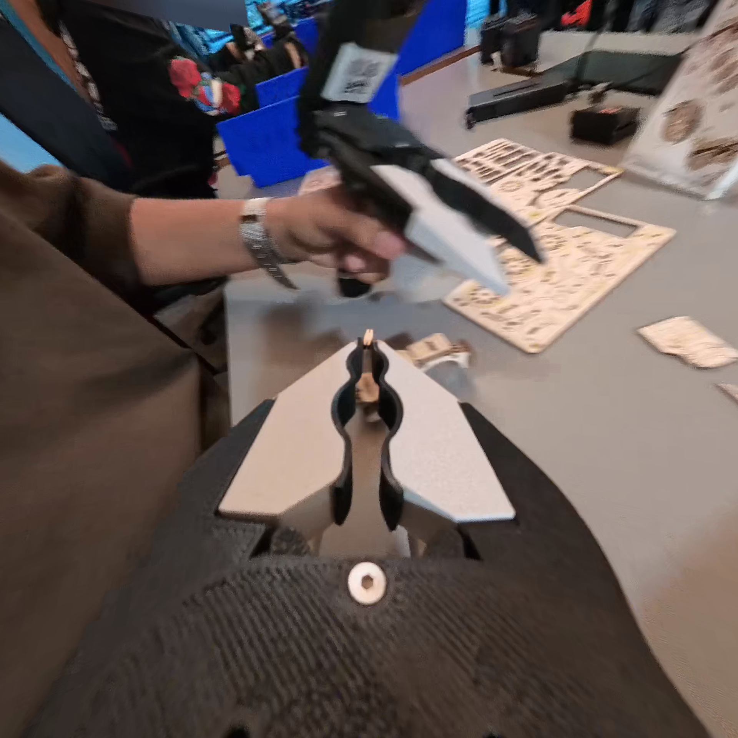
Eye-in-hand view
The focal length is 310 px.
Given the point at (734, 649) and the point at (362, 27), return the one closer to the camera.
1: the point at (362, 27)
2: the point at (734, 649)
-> 2: the point at (734, 649)
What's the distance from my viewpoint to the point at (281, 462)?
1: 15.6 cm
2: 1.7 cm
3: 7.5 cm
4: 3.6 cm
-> 3: 7.5 cm
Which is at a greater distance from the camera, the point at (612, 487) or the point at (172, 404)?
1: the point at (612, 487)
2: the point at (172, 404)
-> 2: the point at (172, 404)
